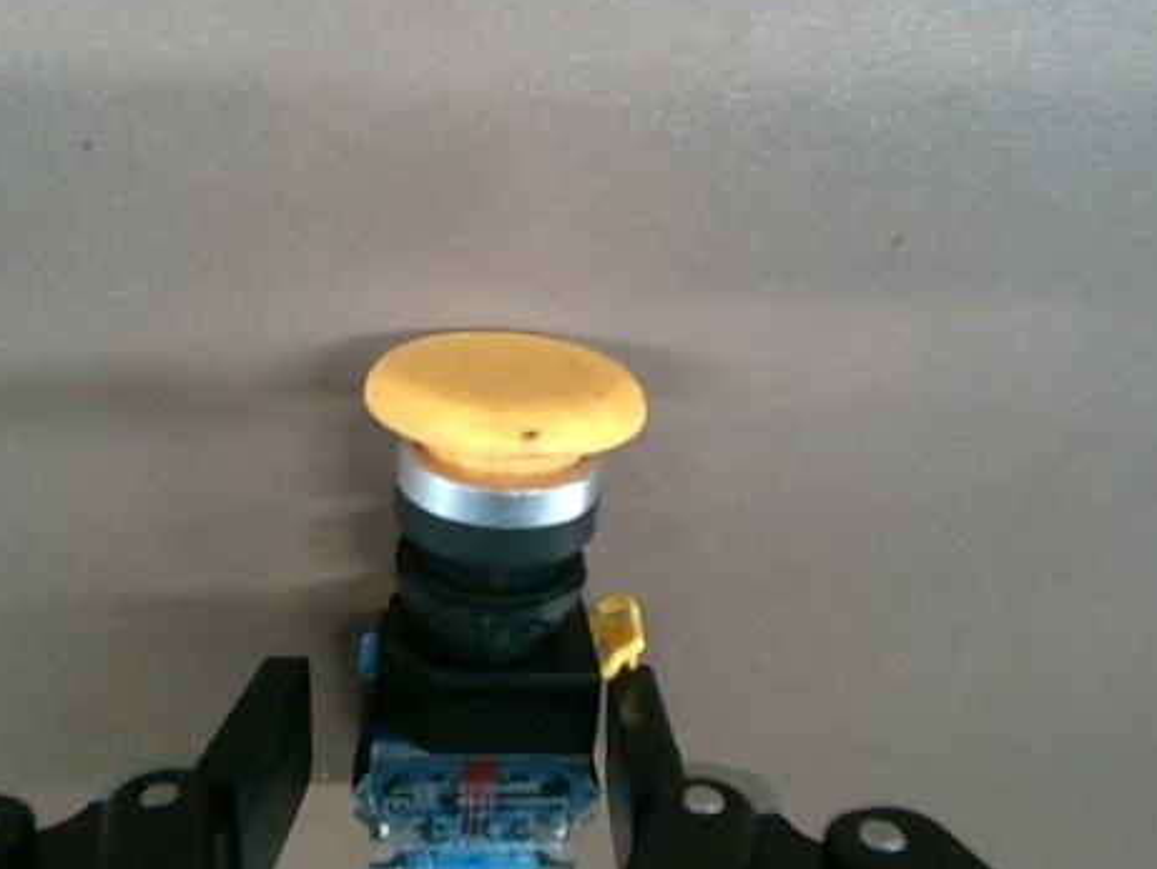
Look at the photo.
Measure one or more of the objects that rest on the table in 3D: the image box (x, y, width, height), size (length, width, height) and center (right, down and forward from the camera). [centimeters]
1. yellow push button switch: [364, 329, 284, 158], [3.5, 1.5, 3.6], [-1.1, -0.5, 13.5] cm

